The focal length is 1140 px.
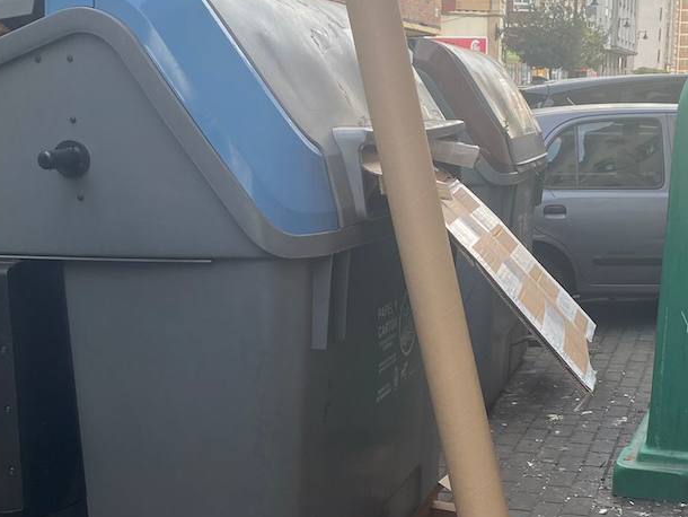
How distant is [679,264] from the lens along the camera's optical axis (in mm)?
4628

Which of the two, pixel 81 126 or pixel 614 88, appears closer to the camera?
pixel 81 126

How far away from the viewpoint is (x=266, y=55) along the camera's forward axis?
2803mm

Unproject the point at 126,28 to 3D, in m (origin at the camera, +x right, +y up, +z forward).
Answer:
(-0.50, 0.53, 2.63)

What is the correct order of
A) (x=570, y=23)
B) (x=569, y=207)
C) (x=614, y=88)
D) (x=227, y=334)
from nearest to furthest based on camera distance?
1. (x=227, y=334)
2. (x=569, y=207)
3. (x=614, y=88)
4. (x=570, y=23)

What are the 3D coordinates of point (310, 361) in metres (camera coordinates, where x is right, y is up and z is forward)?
(-0.08, -0.25, 2.77)

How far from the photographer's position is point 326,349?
112 inches

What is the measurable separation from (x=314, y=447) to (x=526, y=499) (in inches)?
82.1

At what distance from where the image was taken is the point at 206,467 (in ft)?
9.11

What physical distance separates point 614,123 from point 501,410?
284cm

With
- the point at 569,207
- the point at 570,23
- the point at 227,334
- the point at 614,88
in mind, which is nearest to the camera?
the point at 227,334

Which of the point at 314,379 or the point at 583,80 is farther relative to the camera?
the point at 583,80

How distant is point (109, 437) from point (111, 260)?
0.46 meters

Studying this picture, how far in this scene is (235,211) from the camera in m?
2.60

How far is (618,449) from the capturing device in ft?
17.6

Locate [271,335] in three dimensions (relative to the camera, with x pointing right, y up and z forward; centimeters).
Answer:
(-17, -18, 266)

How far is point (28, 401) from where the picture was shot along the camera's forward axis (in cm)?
277

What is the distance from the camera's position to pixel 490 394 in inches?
232

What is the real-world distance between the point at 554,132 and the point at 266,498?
574cm

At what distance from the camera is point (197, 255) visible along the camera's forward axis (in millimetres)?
2665

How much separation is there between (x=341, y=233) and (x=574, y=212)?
17.7 ft

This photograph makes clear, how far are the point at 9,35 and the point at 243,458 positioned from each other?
45.2 inches

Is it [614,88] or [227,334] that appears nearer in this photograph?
[227,334]
